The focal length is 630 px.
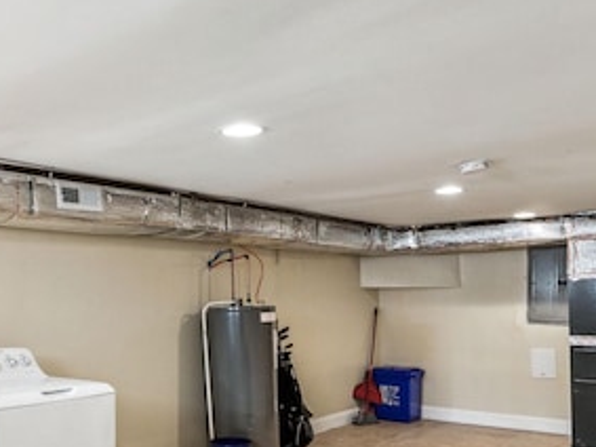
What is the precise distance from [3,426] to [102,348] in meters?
1.68

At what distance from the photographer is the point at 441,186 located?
4.33 metres

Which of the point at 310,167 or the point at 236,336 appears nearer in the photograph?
the point at 310,167

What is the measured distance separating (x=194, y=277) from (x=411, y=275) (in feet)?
9.53

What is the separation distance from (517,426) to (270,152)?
486 cm

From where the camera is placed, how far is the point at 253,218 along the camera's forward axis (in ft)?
15.2

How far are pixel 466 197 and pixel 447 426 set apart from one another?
3030 mm

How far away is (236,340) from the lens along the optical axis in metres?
4.52

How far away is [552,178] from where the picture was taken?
4174 millimetres

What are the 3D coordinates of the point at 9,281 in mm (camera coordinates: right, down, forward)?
(-1697, 332, 3452)

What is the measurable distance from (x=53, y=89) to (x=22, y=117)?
36 centimetres

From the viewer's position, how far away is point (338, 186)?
4.18m

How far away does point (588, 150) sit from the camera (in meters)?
3.48

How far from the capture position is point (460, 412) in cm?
701

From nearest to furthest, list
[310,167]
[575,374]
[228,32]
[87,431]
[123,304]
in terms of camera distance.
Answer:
1. [228,32]
2. [87,431]
3. [310,167]
4. [123,304]
5. [575,374]

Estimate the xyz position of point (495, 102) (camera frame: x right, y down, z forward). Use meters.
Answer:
(0.70, -0.43, 2.61)

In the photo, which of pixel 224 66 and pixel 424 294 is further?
pixel 424 294

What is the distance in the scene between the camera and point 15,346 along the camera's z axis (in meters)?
3.39

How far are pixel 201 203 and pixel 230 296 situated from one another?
1349 millimetres

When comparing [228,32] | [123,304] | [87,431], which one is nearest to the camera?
[228,32]

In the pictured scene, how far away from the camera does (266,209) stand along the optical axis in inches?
192

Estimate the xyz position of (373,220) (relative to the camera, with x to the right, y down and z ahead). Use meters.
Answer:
(0.63, 0.00, 5.94)

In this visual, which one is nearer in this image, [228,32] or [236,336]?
[228,32]
